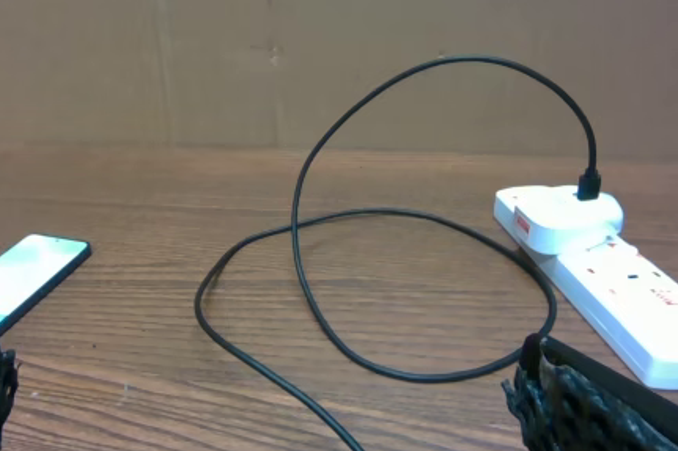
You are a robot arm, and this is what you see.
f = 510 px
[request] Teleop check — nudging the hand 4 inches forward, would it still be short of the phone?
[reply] yep
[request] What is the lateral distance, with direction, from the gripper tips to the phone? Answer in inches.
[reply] 8.6 left
